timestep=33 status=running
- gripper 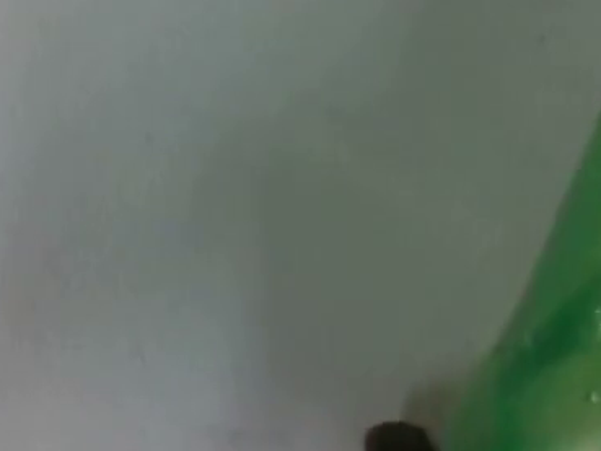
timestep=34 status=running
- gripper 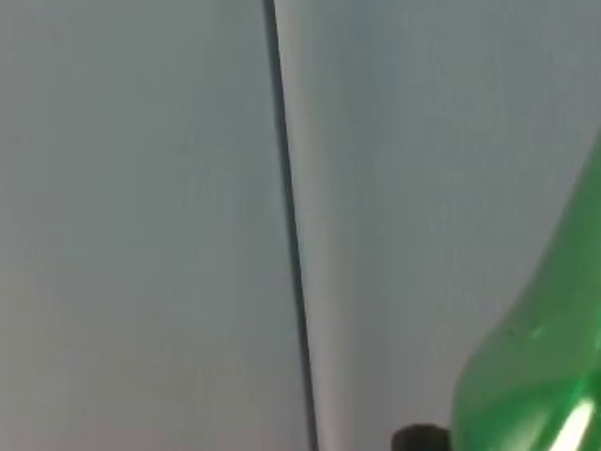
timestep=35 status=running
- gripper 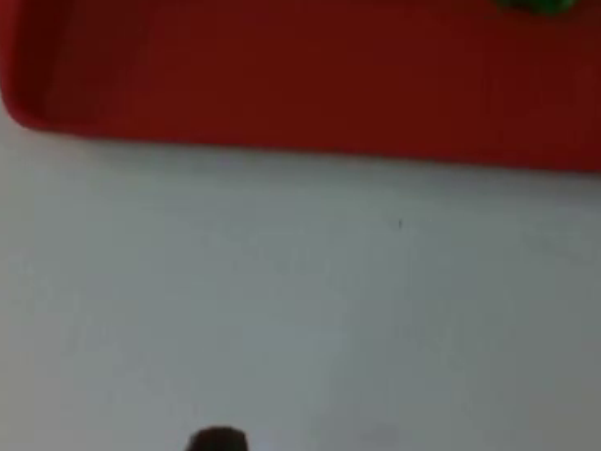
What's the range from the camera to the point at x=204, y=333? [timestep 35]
From where the picture was taken, the point at x=204, y=333 is about 0.464 metres away.
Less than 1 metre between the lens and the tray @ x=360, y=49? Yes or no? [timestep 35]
yes
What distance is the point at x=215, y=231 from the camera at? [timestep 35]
The distance from the camera to the point at x=215, y=231 is 0.485 metres.
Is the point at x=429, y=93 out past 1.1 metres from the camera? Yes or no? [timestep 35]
no
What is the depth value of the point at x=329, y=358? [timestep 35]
From the lens, the point at x=329, y=358 is about 0.451 metres away.
